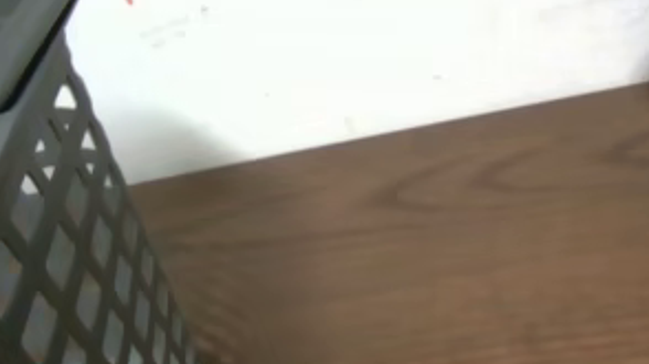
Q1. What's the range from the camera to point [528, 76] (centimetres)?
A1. 65.1 centimetres

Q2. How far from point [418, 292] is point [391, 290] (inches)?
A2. 0.8 inches

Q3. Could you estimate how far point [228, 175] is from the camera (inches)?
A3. 27.6 inches

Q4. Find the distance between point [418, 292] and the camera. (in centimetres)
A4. 51.2 centimetres

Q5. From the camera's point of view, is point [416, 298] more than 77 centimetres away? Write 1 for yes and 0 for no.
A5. 0

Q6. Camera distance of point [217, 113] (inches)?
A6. 27.2 inches

